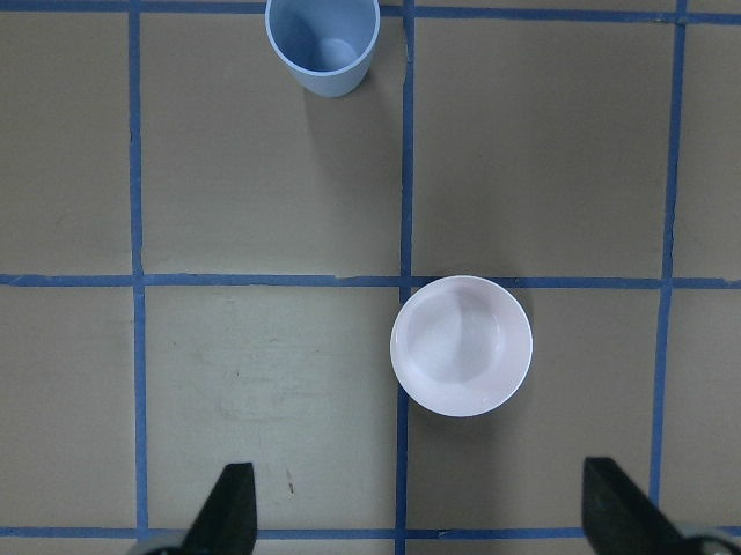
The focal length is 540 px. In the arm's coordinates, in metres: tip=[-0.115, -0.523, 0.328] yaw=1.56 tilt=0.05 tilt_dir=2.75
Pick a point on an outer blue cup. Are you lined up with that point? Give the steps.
Outer blue cup: at (325, 39)
Going straight down, the gripper lands at: (381, 319)
Error right in the picture ≈ -0.047 m
Error up in the picture ≈ 0.248 m
Picture right, in the arm's axes = (cos(yaw), sin(yaw)) = (cos(1.56), sin(1.56)) = (0.011, 1.000)
Picture up, in the arm's axes = (-sin(yaw), cos(yaw)) = (-1.000, 0.011)
Move = error right × picture right + error up × picture up = -0.047 × (0.011, 1.000) + 0.248 × (-1.000, 0.011) = (-0.249, -0.044) m
Target = tip + move = (-0.115, -0.523) + (-0.249, -0.044) = (-0.364, -0.567) m
Distance to move = √((-0.249)² + (-0.044)²) = 0.253 m
Lined up (within 0.02 m)? 0.253 ≥ 0.02, so no
